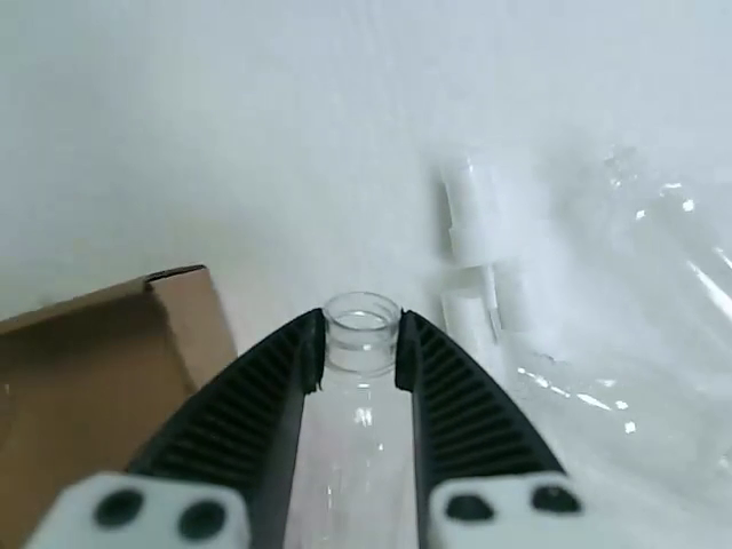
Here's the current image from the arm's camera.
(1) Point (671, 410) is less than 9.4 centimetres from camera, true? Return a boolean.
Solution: False
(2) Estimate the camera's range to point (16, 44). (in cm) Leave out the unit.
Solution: 22.4
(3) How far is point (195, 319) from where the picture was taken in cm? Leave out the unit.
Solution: 21.1
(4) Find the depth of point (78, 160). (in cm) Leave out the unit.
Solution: 22.7
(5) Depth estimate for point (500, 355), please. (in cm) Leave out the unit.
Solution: 21.8
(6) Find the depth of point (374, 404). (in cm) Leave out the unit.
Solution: 22.3
